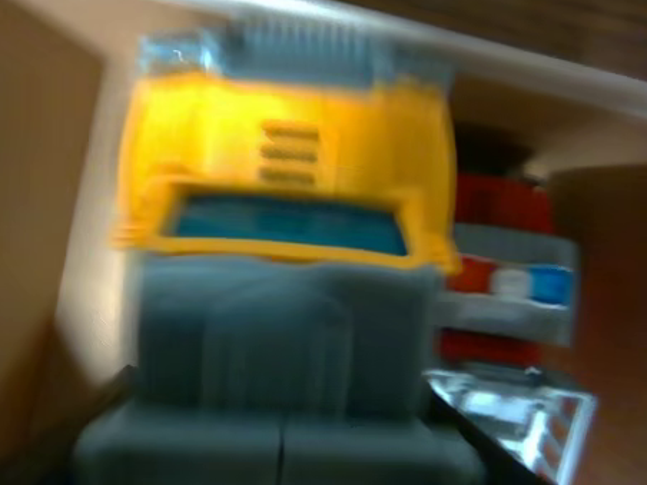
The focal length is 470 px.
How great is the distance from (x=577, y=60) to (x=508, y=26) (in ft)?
0.097

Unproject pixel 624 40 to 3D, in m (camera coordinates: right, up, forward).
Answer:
(0.114, 0.077, 0.191)

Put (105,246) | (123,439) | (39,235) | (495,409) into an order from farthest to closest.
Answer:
(105,246) > (39,235) > (495,409) > (123,439)

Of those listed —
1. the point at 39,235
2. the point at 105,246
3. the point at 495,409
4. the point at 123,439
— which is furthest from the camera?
the point at 105,246

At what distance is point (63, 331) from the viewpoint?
18.6cm

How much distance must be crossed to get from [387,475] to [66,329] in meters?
0.172

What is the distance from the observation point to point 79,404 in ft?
0.627

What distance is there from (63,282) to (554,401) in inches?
6.97

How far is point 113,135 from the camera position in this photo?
0.178m

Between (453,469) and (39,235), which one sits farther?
(39,235)

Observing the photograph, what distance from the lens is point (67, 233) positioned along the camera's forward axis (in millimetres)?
177

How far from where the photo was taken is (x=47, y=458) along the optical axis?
5.4 centimetres

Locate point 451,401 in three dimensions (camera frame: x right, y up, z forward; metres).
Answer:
(0.029, -0.037, 0.112)

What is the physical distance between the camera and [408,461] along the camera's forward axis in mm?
62

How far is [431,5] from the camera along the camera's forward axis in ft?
0.607

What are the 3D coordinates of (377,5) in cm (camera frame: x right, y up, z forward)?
(2.1, 9.3, 18.4)

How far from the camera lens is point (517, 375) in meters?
0.114

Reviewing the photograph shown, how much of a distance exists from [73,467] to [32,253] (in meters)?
0.121

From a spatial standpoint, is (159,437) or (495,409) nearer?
(159,437)

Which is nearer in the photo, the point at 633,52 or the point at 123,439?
the point at 123,439

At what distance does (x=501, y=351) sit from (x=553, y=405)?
0.051ft

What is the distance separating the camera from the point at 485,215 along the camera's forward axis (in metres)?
0.134

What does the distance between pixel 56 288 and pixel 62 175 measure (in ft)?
0.165
